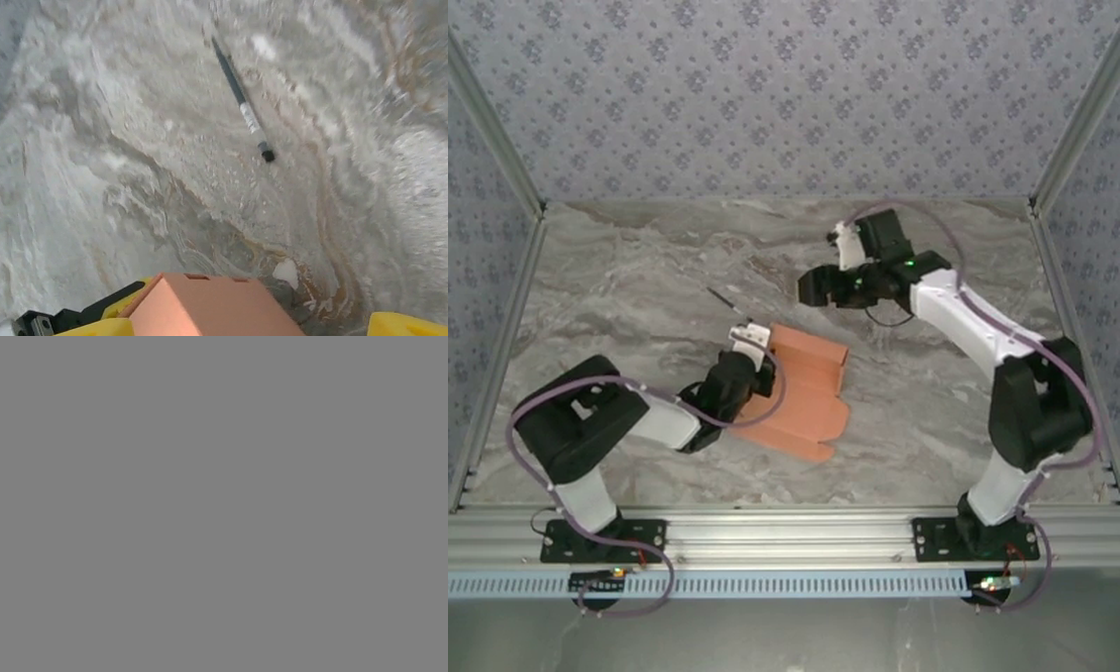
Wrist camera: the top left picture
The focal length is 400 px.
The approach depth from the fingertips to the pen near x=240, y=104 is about 0.246 m.
